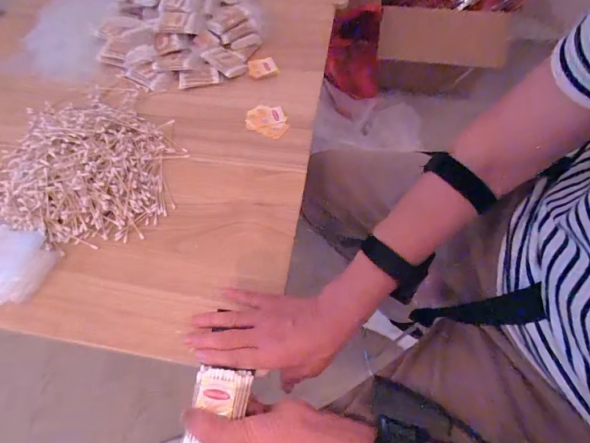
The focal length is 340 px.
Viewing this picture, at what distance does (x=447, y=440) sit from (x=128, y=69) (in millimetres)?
738

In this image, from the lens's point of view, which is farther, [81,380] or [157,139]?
[81,380]

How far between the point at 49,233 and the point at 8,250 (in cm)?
5.0

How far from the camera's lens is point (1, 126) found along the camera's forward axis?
0.565 meters

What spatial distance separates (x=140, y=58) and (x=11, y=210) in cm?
35.1

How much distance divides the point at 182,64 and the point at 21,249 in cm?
40.9

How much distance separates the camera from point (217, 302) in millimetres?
415

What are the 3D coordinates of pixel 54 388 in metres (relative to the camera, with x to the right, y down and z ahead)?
(-0.592, 0.408, 0.796)

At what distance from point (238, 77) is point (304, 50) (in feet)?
0.516

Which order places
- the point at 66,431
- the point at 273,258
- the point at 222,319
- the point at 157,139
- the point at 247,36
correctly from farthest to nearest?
1. the point at 66,431
2. the point at 247,36
3. the point at 157,139
4. the point at 273,258
5. the point at 222,319

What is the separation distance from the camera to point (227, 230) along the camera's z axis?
0.467m

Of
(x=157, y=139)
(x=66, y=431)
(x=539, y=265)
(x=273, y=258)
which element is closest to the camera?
(x=539, y=265)

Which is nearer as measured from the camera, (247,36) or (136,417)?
(247,36)

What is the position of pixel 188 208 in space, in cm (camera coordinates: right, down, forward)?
(-15.8, -1.9, 48.9)

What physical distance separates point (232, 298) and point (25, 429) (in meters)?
0.728

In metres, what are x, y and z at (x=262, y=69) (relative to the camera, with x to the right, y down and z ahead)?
(-0.063, -0.283, 0.626)

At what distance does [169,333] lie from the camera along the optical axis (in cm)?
39.3

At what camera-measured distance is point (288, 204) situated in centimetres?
48.7

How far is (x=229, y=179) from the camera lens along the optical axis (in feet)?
1.680

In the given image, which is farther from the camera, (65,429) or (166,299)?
(65,429)

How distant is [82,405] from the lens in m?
0.799

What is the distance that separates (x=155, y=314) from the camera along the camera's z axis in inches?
15.92

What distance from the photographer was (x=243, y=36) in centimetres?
63.1
